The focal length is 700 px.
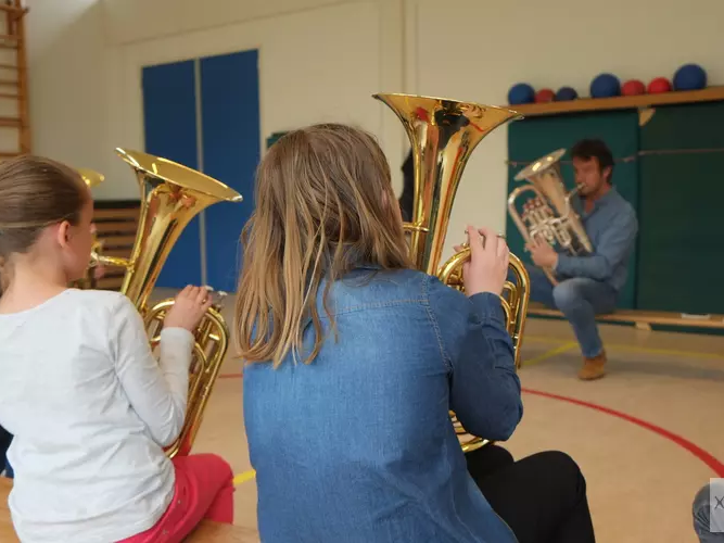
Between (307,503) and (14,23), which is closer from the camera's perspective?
(307,503)

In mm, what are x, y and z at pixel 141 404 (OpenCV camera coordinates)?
(-450, 272, 1426)

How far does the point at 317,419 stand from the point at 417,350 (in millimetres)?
187

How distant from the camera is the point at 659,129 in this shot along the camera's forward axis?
5.35 meters

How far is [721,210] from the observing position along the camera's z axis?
17.0 ft

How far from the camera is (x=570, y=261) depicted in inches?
168

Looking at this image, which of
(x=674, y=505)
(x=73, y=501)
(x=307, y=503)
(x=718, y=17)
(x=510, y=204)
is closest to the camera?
(x=307, y=503)

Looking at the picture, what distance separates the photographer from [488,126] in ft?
5.90

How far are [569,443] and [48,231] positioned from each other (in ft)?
7.68

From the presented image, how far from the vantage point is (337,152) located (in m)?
1.13

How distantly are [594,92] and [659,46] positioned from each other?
1.89 feet

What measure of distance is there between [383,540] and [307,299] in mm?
379

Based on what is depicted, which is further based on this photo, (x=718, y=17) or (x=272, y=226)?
(x=718, y=17)

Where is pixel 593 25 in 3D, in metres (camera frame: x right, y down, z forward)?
(1.87, -1.99, 5.61)

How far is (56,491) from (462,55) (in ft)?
18.7

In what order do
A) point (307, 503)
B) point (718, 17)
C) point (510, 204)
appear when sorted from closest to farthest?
point (307, 503), point (510, 204), point (718, 17)

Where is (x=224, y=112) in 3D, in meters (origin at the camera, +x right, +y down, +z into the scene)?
(-1.57, -1.82, 7.96)

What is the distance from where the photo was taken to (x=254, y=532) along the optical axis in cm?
159

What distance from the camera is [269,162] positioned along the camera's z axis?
3.84 ft

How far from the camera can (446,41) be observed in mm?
6396

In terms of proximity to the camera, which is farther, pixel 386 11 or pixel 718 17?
pixel 386 11

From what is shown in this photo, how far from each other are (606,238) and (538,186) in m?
0.53

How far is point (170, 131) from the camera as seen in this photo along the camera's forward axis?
27.7 feet
